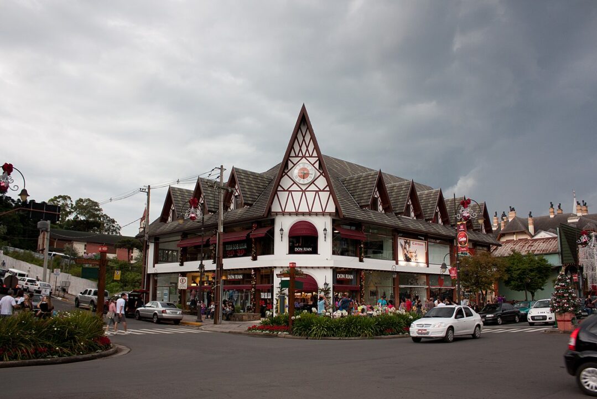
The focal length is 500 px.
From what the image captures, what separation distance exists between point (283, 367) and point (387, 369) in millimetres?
2663

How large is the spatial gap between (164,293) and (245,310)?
42.2ft

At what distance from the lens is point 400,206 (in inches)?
1678

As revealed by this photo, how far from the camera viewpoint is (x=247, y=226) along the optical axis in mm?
38750

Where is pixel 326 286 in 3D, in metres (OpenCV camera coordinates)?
(1.91, 5.99, 34.50)

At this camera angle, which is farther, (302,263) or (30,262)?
(30,262)

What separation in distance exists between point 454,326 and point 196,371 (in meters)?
12.2

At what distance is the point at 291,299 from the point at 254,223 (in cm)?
1375

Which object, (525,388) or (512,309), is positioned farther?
(512,309)

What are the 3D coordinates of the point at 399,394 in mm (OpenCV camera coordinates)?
(1886, 3623, 9297)

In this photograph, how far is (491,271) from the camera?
140ft

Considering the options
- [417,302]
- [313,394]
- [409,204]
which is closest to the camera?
[313,394]

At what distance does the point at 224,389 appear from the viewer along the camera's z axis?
9703 millimetres

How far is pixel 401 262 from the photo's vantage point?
41312mm

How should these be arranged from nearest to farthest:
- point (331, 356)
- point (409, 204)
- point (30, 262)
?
point (331, 356), point (409, 204), point (30, 262)

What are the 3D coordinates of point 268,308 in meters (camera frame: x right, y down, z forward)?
(-2.15, 7.83, 35.94)

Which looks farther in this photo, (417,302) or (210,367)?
(417,302)

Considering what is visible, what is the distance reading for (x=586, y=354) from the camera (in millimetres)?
9148

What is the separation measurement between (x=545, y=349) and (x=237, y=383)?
467 inches

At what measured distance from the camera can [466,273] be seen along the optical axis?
42.2 m

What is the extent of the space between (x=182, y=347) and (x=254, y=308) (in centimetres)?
1844

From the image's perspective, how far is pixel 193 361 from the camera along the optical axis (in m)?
14.5

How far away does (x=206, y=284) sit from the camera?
42.1 meters
